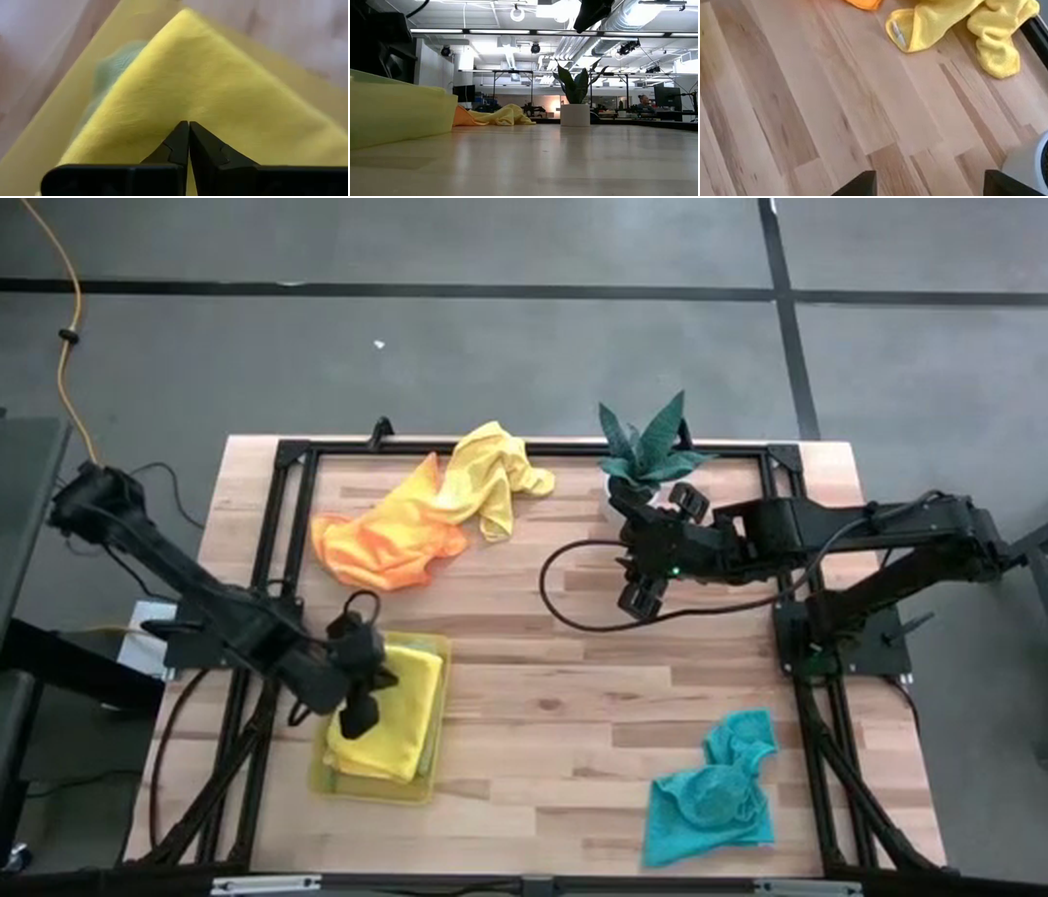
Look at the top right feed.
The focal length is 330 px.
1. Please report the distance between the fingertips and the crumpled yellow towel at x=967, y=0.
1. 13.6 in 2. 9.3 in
1
